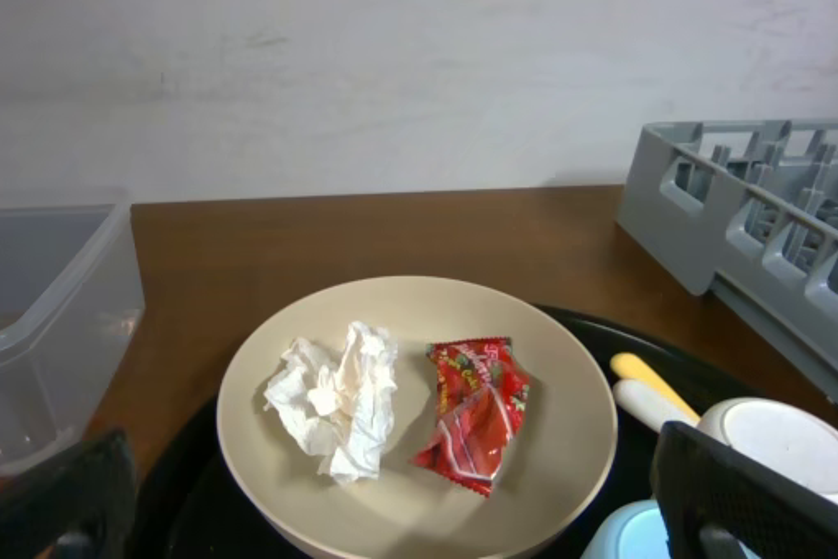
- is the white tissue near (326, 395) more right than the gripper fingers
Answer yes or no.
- No.
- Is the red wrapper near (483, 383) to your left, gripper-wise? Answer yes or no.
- No.
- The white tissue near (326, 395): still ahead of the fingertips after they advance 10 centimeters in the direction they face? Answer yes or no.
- Yes.
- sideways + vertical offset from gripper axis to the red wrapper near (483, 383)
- Right 4.7 centimeters, down 12.0 centimeters.
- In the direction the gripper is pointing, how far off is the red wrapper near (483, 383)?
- 16.9 centimeters.
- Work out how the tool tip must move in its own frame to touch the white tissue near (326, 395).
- Left 4.0 centimeters, down 11.5 centimeters, forward 15.3 centimeters.
